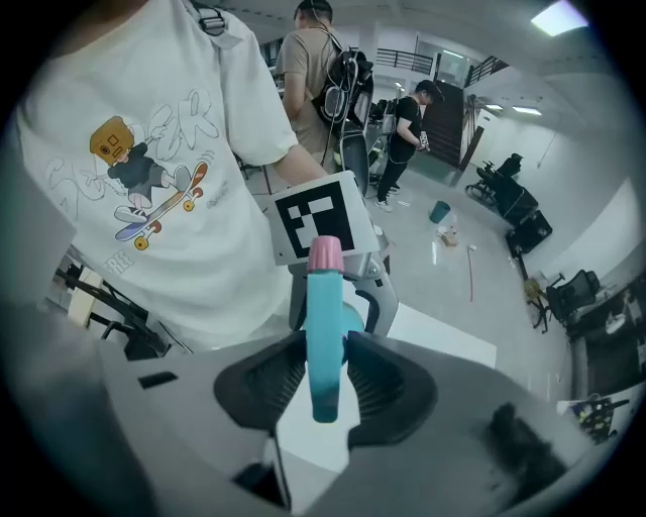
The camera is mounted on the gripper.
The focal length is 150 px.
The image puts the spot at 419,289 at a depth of 1.51m.
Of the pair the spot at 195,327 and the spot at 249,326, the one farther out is the spot at 249,326.
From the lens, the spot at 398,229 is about 1.96m away.
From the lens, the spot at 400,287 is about 1.52m away.
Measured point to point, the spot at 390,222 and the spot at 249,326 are 2.12m apart.
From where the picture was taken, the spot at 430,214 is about 2.19m away.
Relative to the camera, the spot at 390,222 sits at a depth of 2.02m.
